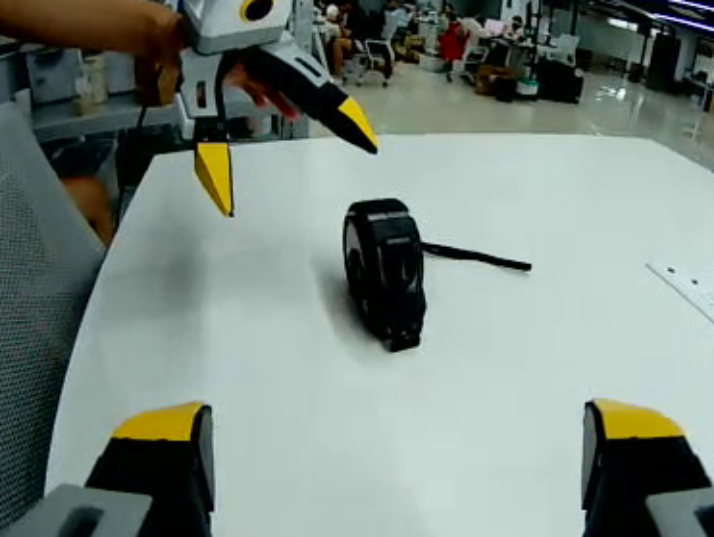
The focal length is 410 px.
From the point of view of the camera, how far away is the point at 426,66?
4998 millimetres

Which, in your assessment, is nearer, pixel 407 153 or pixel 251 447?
pixel 251 447

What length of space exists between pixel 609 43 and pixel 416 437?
6.722 m

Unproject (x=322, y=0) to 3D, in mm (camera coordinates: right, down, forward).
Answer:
(-554, -3458, 4476)

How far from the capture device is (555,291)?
0.355 m

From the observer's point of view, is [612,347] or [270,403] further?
[612,347]

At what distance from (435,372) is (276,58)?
0.268m

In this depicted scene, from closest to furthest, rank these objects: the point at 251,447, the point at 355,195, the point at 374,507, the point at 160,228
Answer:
the point at 374,507
the point at 251,447
the point at 160,228
the point at 355,195

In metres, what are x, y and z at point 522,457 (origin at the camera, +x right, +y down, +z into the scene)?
(0.099, 0.122, 0.221)

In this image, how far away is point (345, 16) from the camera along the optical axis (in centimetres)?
428.3

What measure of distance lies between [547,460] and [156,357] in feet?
0.918

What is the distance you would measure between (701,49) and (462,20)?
4.114m

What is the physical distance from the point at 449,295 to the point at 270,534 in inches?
9.68

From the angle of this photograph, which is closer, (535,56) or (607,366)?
(607,366)

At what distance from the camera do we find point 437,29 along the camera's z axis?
4925 mm

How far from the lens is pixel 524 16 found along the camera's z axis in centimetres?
479.9

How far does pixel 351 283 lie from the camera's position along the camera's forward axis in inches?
13.24

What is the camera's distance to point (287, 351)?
0.965 ft

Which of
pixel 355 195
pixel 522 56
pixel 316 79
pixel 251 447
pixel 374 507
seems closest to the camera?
pixel 374 507

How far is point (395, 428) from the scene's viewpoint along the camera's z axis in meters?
0.244

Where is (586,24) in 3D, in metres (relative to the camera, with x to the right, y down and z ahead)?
(3.426, -3.666, 4.610)

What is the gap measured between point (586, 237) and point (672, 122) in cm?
520.6

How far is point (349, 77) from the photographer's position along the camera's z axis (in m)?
4.360
